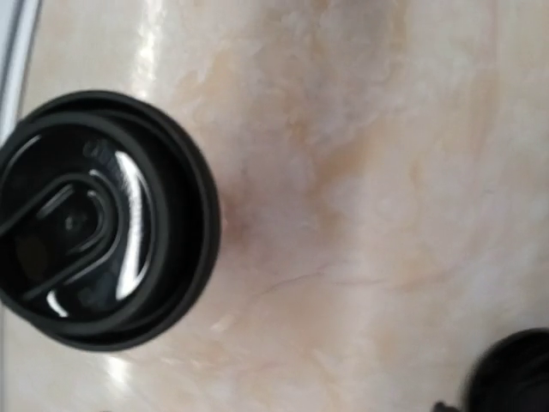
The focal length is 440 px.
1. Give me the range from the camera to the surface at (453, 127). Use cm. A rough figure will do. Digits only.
25
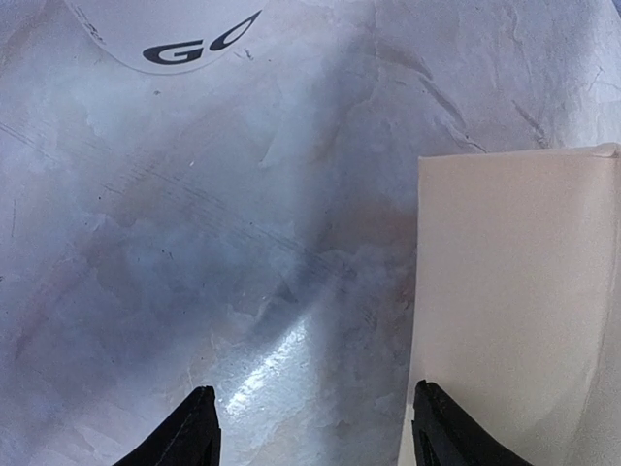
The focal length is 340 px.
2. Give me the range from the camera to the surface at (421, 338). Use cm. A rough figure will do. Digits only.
10
